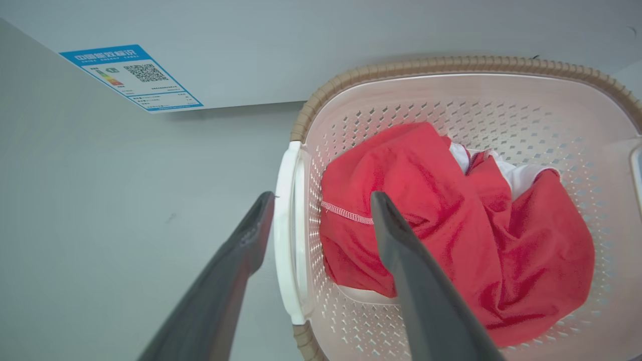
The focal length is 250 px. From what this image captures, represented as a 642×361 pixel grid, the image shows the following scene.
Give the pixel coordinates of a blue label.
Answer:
(133, 75)

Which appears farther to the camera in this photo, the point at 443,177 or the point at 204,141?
the point at 204,141

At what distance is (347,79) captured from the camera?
7.07 inches

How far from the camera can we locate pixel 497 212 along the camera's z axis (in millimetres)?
220

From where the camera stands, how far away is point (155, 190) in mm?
302

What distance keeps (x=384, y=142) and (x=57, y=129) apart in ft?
1.390

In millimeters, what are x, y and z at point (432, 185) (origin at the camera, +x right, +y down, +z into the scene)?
(95, -5, 210)

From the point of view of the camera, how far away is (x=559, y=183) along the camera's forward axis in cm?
22.9

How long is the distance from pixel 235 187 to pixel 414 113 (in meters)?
0.219

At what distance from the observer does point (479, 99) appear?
0.217 m

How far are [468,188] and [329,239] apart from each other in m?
0.128

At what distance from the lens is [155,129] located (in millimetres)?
317

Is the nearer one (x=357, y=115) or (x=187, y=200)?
(x=357, y=115)

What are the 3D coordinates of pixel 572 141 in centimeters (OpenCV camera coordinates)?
(23.9, -4.8, 22.3)

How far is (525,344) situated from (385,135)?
8.34 inches

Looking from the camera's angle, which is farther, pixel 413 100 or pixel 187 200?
pixel 187 200

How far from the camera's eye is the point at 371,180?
0.216m

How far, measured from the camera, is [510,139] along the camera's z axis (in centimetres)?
25.3
